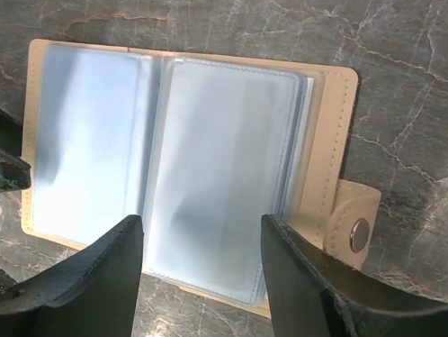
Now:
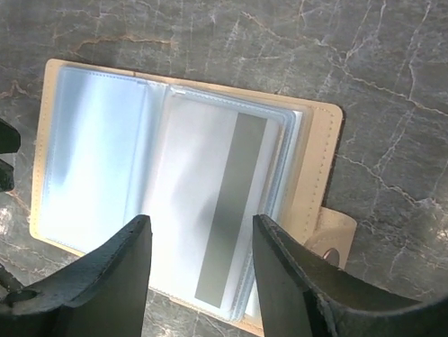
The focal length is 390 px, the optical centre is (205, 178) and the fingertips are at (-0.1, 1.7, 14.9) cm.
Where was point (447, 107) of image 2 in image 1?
out of view
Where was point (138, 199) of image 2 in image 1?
[139, 186]
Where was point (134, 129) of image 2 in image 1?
[130, 109]
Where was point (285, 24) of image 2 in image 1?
out of view
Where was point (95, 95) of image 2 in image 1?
[86, 74]
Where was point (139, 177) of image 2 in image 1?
[140, 161]
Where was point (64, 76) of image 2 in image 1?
[50, 56]
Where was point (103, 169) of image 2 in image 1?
[97, 155]
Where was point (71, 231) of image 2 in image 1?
[68, 223]
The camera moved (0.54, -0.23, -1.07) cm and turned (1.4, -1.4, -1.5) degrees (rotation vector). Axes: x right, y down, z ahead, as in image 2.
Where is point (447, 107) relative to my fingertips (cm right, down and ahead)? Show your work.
Same point in image 1: out of view, so can't triangulate
Estimated depth ≈ 13.7 cm
Right of the camera = (x - centre x) · depth / focal length = (447 - 205) · 13.7 / 390 = 8.5 cm
Down from the camera = (y - centre y) · depth / focal length = (107 - 178) · 13.7 / 390 = -2.5 cm
From the fingertips = (right, down, depth) - fingertips = (8.5, -2.5, 13.7) - (-0.1, 1.7, 14.9) = (8.6, -4.2, -1.2) cm
Between the fingers? no
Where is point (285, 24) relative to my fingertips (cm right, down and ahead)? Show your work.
Same point in image 1: out of view, so can't triangulate
Estimated depth ≈ 16.1 cm
Right of the camera = (x - centre x) · depth / focal length = (285 - 205) · 16.1 / 390 = 3.3 cm
Down from the camera = (y - centre y) · depth / focal length = (24 - 178) · 16.1 / 390 = -6.4 cm
From the fingertips = (right, down, depth) - fingertips = (3.3, -6.4, 16.1) - (-0.1, 1.7, 14.9) = (3.4, -8.1, 1.2) cm
Between the fingers? no
